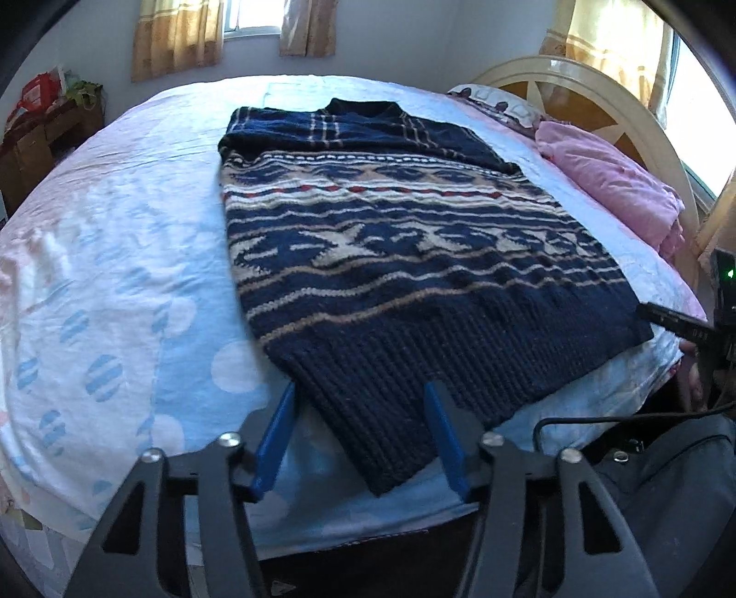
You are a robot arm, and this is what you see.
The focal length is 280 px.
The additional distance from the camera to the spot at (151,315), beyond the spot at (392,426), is 2.5 centimetres.
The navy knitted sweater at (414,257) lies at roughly 18.2 centimetres from the camera.
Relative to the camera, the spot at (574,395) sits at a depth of 15.1 centimetres.
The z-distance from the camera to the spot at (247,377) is 12.7 centimetres.
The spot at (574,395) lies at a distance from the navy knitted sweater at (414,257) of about 15.5 centimetres.
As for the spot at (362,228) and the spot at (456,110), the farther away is the spot at (456,110).
